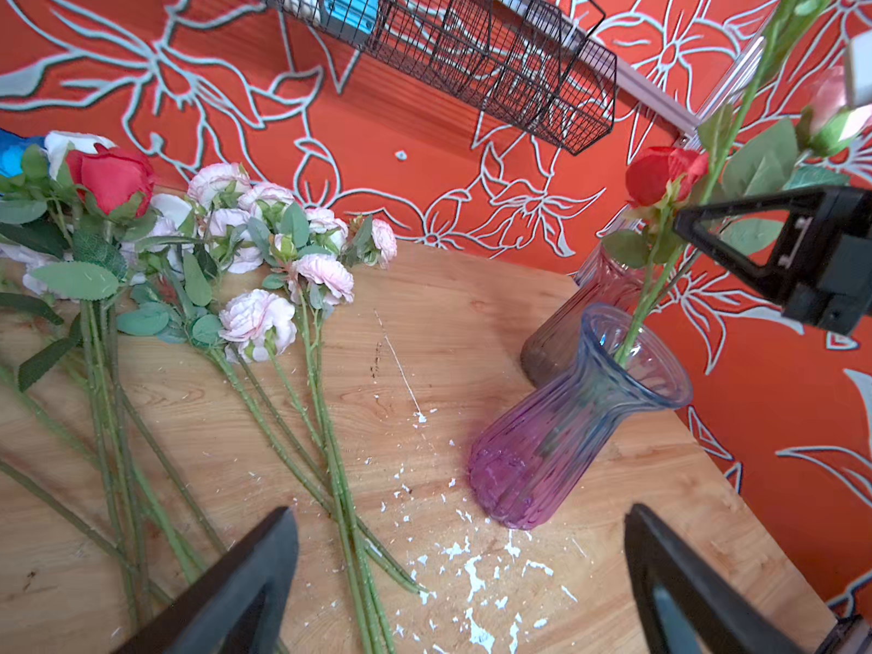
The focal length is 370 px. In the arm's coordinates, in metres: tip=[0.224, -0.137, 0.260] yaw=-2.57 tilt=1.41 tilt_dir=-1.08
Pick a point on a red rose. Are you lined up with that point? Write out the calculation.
Red rose: at (662, 173)
Spot straight below the gripper: below the image
Gap right in the image ≈ 0.173 m
Gap up in the image ≈ 0.295 m
Image right, in the arm's axes = (cos(yaw), sin(yaw)) = (cos(-2.57), sin(-2.57)) = (-0.841, -0.541)
Image up, in the arm's axes = (-sin(yaw), cos(yaw)) = (0.541, -0.841)
Move = gap right × image right + gap up × image up = 0.173 × (-0.841, -0.541) + 0.295 × (0.541, -0.841) = (0.014, -0.342) m
New position = tip + move = (0.224, -0.137) + (0.014, -0.342) = (0.238, -0.479) m
Distance to move = √(0.014² + (-0.342)²) = 0.342 m
Lined up (within 0.02 m)? 0.342 ≥ 0.02, so no
